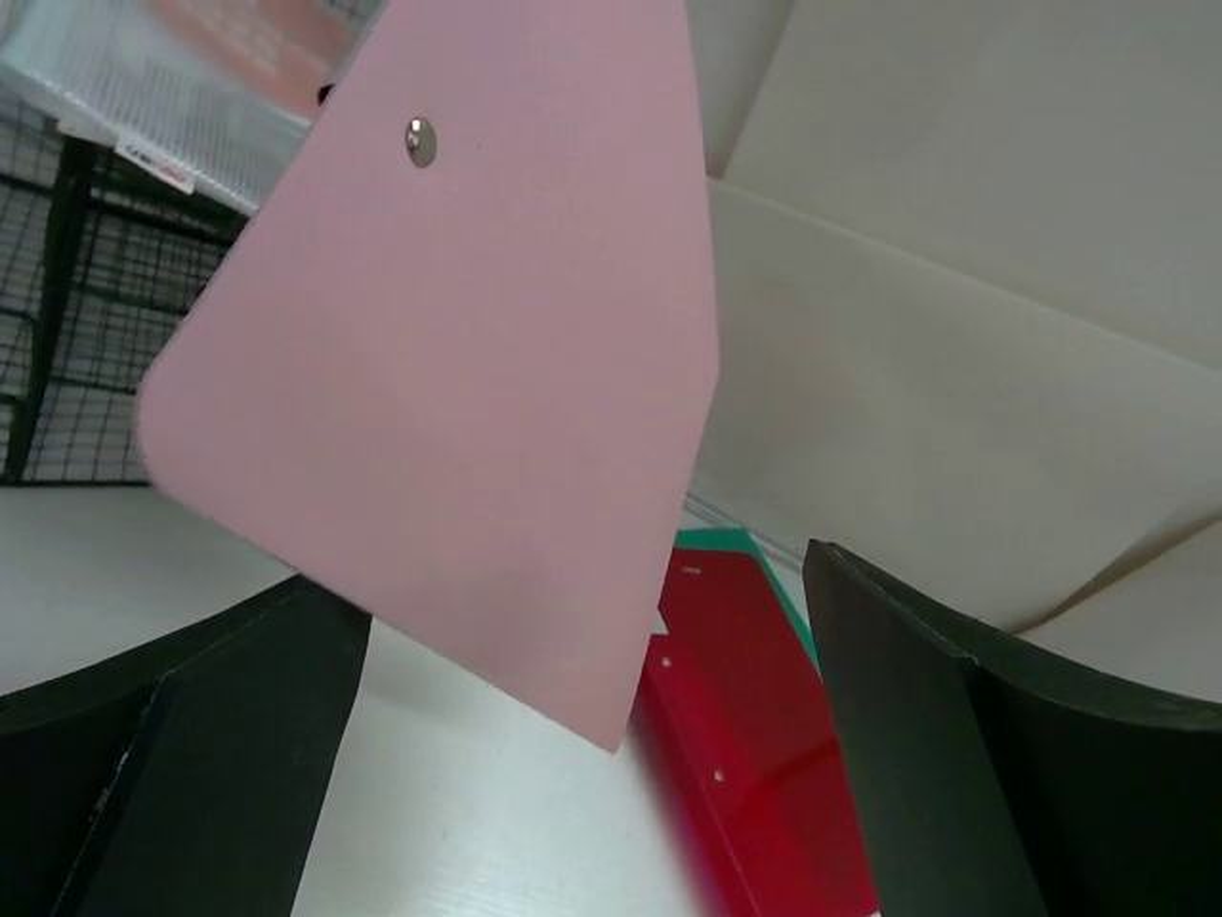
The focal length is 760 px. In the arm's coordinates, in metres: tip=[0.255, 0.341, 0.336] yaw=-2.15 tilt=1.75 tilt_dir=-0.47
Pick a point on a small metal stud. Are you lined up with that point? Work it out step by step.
Small metal stud: pixel (421, 138)
Where the gripper would land, going straight down: below the image
Error right in the image ≈ -0.060 m
Error up in the image ≈ 0.031 m
Image right, in the arm's axes = (cos(yaw), sin(yaw)) = (cos(-2.15), sin(-2.15)) = (-0.547, -0.837)
Image up, in the arm's axes = (-sin(yaw), cos(yaw)) = (0.837, -0.547)
Move = error right × image right + error up × image up = -0.060 × (-0.547, -0.837) + 0.031 × (0.837, -0.547) = (0.059, 0.033) m
Goal = tip + move = (0.255, 0.341) + (0.059, 0.033) = (0.314, 0.374) m
Distance to move = √(0.059² + 0.033²) = 0.068 m
Lined up (within 0.02 m)? 0.068 ≥ 0.02, so no
